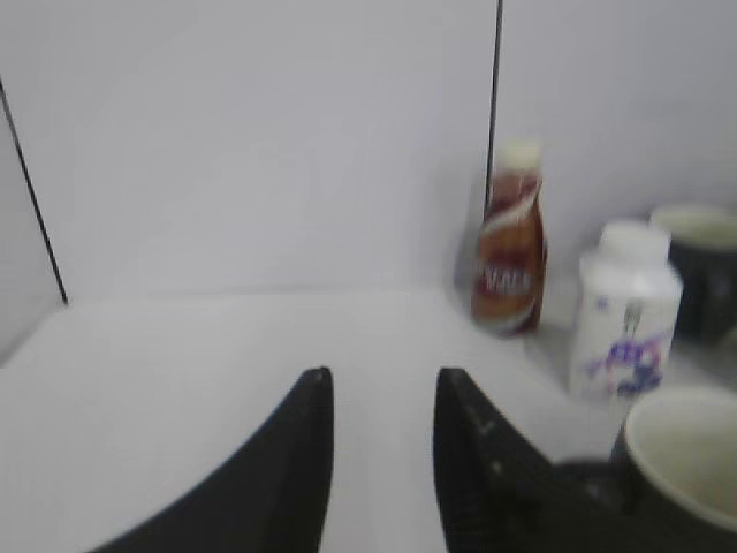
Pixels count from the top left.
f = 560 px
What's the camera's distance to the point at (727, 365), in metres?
0.426
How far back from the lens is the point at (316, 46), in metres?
0.446
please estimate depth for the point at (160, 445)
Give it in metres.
0.364
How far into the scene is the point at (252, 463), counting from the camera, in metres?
0.081
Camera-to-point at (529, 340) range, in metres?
0.459
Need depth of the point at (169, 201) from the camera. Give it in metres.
0.497
